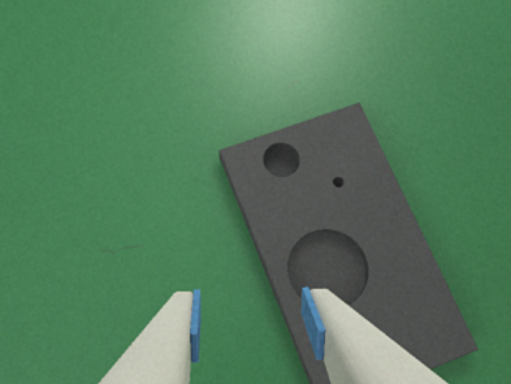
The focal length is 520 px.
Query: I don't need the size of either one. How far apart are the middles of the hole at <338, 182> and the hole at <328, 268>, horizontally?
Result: 4 centimeters
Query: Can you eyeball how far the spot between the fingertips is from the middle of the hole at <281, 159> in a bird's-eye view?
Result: 6 centimeters
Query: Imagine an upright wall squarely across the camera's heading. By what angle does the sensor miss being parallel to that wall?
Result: 71°
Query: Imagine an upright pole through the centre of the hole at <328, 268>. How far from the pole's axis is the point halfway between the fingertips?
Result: 4 centimeters
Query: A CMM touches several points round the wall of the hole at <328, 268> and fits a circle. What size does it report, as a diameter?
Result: 3 centimeters
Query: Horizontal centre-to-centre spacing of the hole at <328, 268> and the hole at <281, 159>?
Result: 5 centimeters
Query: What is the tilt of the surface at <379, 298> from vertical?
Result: 90°
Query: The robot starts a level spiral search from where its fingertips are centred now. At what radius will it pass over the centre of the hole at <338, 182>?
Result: 6 centimeters
